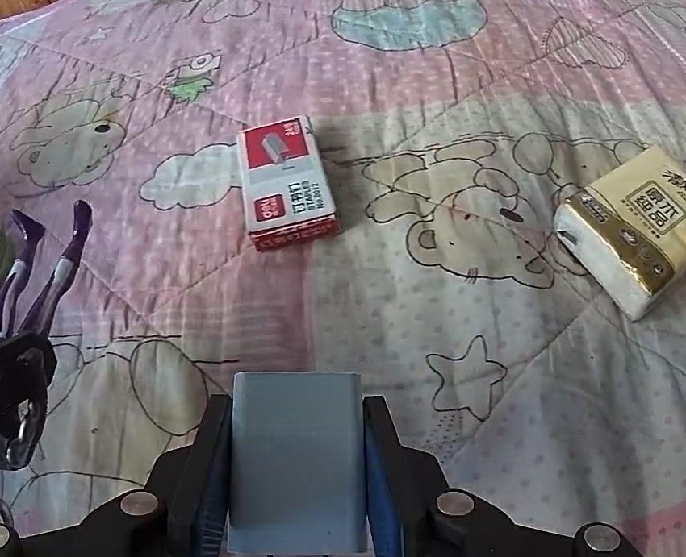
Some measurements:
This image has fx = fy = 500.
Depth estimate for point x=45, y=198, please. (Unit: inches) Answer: 10.0
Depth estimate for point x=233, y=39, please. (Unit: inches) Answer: 12.5
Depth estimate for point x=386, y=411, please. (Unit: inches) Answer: 4.4
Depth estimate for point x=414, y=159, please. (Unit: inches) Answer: 9.2
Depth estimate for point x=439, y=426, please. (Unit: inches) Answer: 6.5
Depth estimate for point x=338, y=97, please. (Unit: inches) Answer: 10.5
